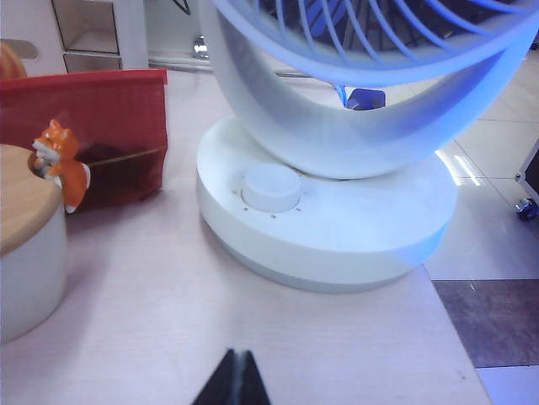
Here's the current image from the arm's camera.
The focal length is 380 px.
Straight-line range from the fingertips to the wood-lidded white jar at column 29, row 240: 14.1 centimetres.
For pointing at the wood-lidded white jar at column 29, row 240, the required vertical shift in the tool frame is down.
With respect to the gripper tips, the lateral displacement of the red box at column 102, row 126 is 11.9 centimetres left.
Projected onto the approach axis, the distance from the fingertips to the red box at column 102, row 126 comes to 20.5 centimetres.
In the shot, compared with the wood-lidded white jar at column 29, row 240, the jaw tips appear lower.
